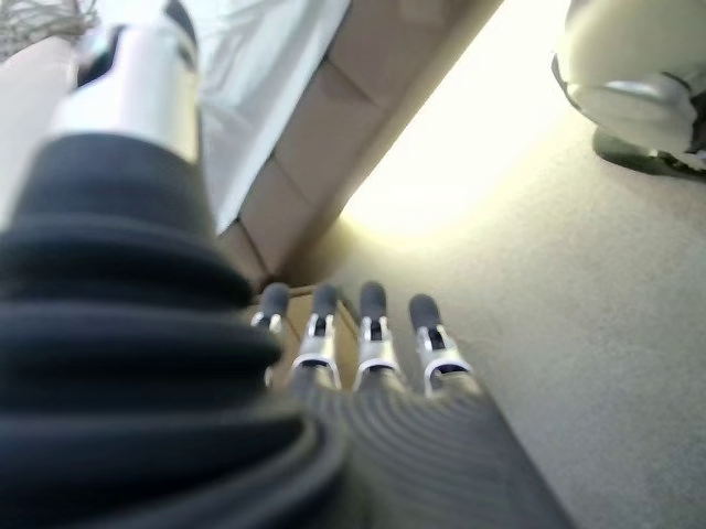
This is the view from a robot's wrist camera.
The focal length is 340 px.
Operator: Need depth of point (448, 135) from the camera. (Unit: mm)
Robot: around 615 mm
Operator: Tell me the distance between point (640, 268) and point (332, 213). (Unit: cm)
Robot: around 44.5 cm
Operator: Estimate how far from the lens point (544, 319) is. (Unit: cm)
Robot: around 53.0 cm
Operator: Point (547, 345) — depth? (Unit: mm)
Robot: around 528 mm
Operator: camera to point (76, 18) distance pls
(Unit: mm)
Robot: around 920 mm
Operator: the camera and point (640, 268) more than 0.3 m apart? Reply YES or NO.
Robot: YES
